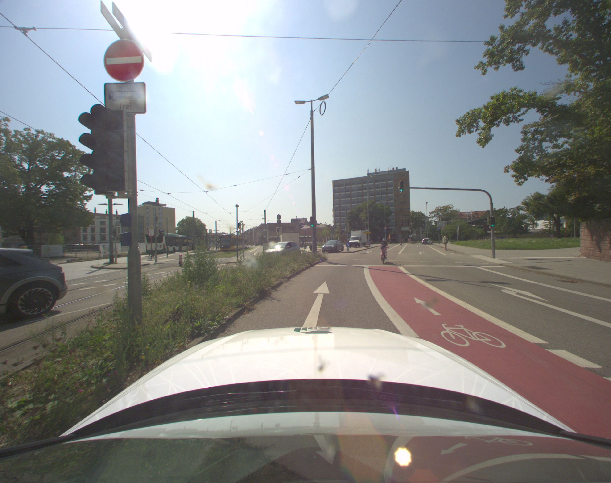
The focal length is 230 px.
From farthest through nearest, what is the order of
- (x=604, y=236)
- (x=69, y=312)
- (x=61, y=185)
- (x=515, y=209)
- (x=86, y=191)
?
1. (x=515, y=209)
2. (x=86, y=191)
3. (x=61, y=185)
4. (x=604, y=236)
5. (x=69, y=312)

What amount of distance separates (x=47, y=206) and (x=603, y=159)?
59157 mm

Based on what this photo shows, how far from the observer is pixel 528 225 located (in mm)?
76448

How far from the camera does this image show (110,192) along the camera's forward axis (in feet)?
60.7

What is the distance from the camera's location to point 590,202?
12570 millimetres

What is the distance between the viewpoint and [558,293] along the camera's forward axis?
6462 mm

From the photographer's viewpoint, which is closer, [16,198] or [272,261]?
[272,261]

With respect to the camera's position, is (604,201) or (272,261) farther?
(604,201)

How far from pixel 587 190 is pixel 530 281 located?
881 centimetres

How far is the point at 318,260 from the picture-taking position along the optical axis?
15.6 meters

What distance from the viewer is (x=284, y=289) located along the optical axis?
23.0 ft

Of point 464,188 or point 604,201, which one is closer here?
point 604,201

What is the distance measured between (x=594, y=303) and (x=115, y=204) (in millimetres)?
26383

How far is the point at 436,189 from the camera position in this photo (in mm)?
17548

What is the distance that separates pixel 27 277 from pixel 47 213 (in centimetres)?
4596

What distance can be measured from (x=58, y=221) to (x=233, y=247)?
1030 inches

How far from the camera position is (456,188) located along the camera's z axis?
17414mm

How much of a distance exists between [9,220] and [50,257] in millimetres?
47923

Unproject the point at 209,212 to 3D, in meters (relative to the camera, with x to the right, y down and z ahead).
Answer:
(-13.22, -3.57, 30.29)

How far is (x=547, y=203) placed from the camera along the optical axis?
1508cm

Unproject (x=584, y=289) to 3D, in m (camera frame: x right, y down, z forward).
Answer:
(8.43, 1.49, 7.02)

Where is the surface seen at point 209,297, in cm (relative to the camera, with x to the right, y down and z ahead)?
(-190, 106, 432)

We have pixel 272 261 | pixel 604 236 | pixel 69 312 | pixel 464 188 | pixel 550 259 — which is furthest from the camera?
pixel 464 188
